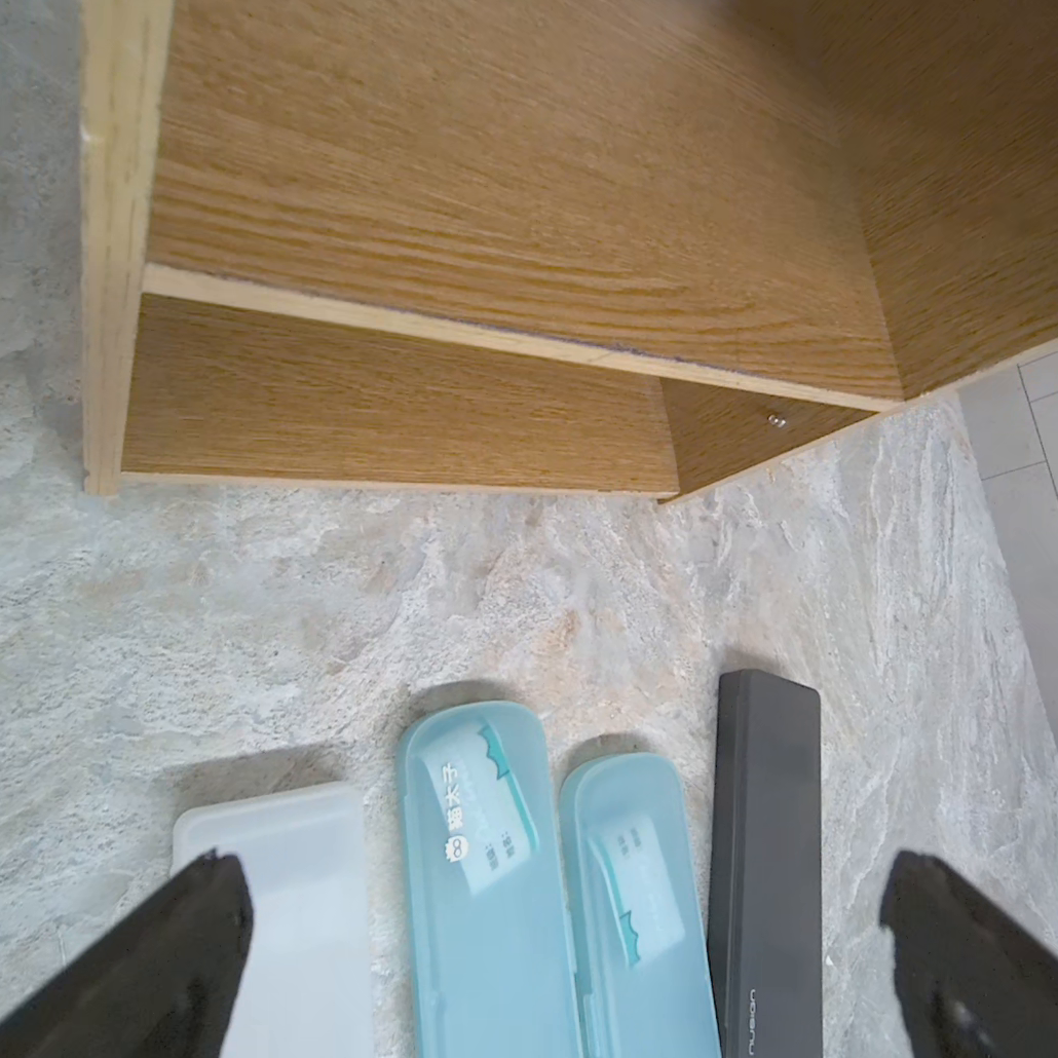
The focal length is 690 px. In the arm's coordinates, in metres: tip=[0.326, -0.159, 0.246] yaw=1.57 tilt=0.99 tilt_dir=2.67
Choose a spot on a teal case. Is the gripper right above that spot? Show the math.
Teal case: pixel (629, 854)
Where the gripper would land: (255, 812)
Gap right in the picture: about 0.184 m
Gap up in the picture: about -0.025 m
Picture right, in the arm's axes = (cos(yaw), sin(yaw)) = (cos(1.57), sin(1.57)) = (0.001, 1.000)
Picture up, in the arm's axes = (-sin(yaw), cos(yaw)) = (-1.000, 0.001)
Move = gap right * picture right + gap up * picture up = 0.184 * (0.001, 1.000) + (-0.025) * (-1.000, 0.001) = (0.025, 0.184) m
Goal = tip + move = (0.326, -0.159) + (0.025, 0.184) = (0.351, 0.025) m
Length of the move = sqrt(0.025^2 + 0.184^2) = 0.186 m
Lined up (within 0.02 m)? 0.186 >= 0.02, so no
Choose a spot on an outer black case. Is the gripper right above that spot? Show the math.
Outer black case: pixel (765, 871)
Where the gripper would land: (255, 812)
Gap right in the picture: about 0.274 m
Gap up in the picture: about -0.037 m
Picture right, in the arm's axes = (cos(yaw), sin(yaw)) = (cos(1.57), sin(1.57)) = (0.001, 1.000)
Picture up, in the arm's axes = (-sin(yaw), cos(yaw)) = (-1.000, 0.001)
Move = gap right * picture right + gap up * picture up = 0.274 * (0.001, 1.000) + (-0.037) * (-1.000, 0.001) = (0.037, 0.274) m
Goal = tip + move = (0.326, -0.159) + (0.037, 0.274) = (0.363, 0.115) m
Length of the move = sqrt(0.037^2 + 0.274^2) = 0.276 m
Lined up (within 0.02 m)? 0.276 >= 0.02, so no
